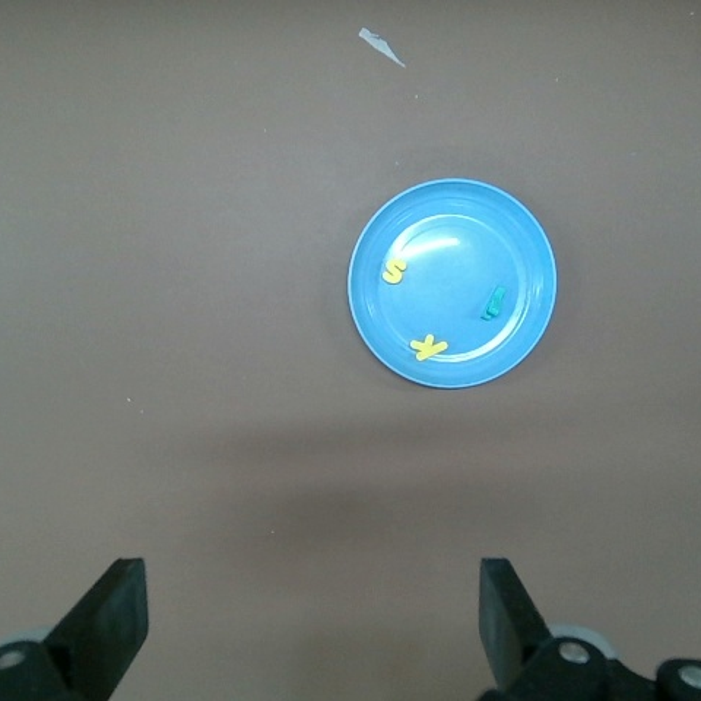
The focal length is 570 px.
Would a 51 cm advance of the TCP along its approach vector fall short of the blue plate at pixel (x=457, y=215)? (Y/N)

N

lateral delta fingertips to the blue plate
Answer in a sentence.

To line the gripper up with the blue plate, it needs to move 11.3 cm to the right.

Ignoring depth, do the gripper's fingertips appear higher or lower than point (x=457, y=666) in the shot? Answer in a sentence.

The gripper's fingertips are higher in the shot.

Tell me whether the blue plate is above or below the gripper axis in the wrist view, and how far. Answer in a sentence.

In the eye-in-hand camera, the up/down gap between the gripper's aim and the blue plate is 16.4 cm up.

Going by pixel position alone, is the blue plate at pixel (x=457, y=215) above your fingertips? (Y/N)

Y.

